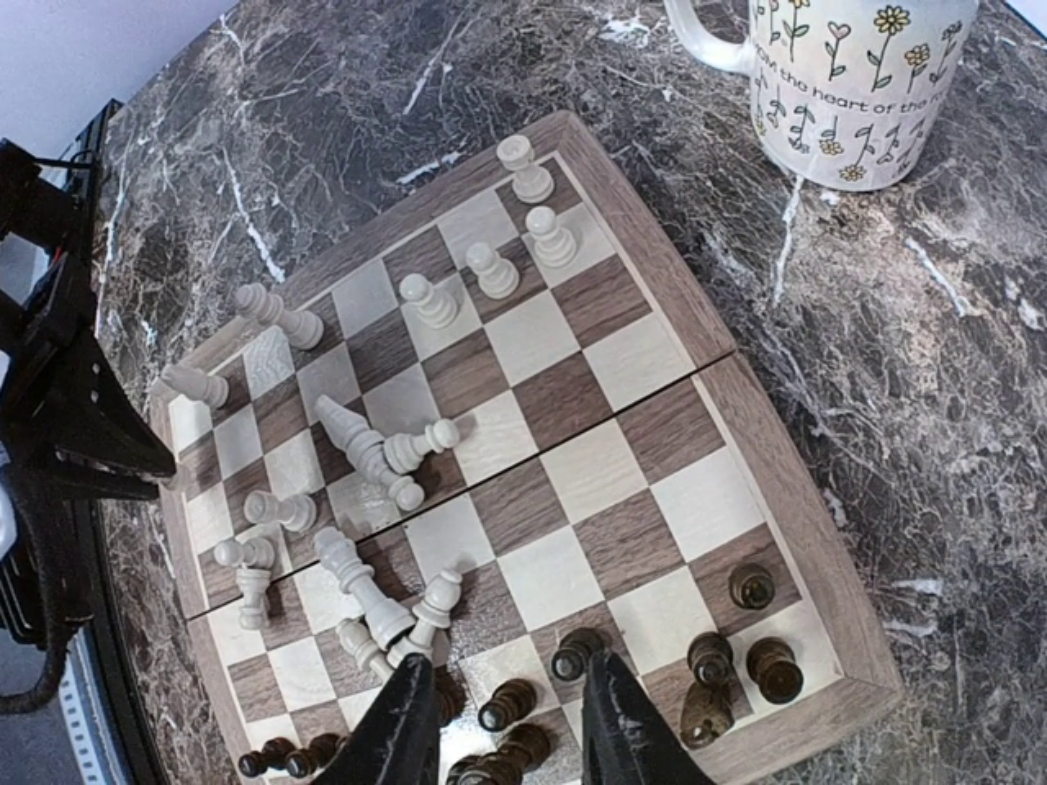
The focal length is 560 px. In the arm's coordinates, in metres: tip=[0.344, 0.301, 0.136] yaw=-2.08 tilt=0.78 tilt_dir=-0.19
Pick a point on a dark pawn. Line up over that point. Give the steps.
Dark pawn: pixel (514, 699)
Spot straight below the gripper: (596, 619)
Offset right in the image ≈ -0.026 m
Offset up in the image ≈ -0.027 m
Image right, in the arm's axes = (cos(yaw), sin(yaw)) = (cos(-2.08), sin(-2.08)) = (-0.487, -0.873)
Image up, in the arm's axes = (-sin(yaw), cos(yaw)) = (0.873, -0.487)
Move = offset right × image right + offset up × image up = -0.026 × (-0.487, -0.873) + (-0.027) × (0.873, -0.487) = (-0.011, 0.036) m
New position = tip + move = (0.344, 0.301) + (-0.011, 0.036) = (0.333, 0.337) m
Distance to move = √((-0.011)² + 0.036²) = 0.038 m
Lined up before moving (within 0.02 m)? 0.038 ≥ 0.02, so no
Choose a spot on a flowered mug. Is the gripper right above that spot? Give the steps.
Flowered mug: pixel (853, 74)
Spot straight below the gripper: (596, 619)
Offset right in the image ≈ 0.111 m
Offset up in the image ≈ 0.168 m
Image right, in the arm's axes = (cos(yaw), sin(yaw)) = (cos(-2.08), sin(-2.08)) = (-0.487, -0.873)
Image up, in the arm's axes = (-sin(yaw), cos(yaw)) = (0.873, -0.487)
Move = offset right × image right + offset up × image up = 0.111 × (-0.487, -0.873) + 0.168 × (0.873, -0.487) = (0.093, -0.179) m
New position = tip + move = (0.344, 0.301) + (0.093, -0.179) = (0.437, 0.122) m
Distance to move = √(0.093² + (-0.179)²) = 0.202 m
Lined up (within 0.02 m)? 0.202 ≥ 0.02, so no
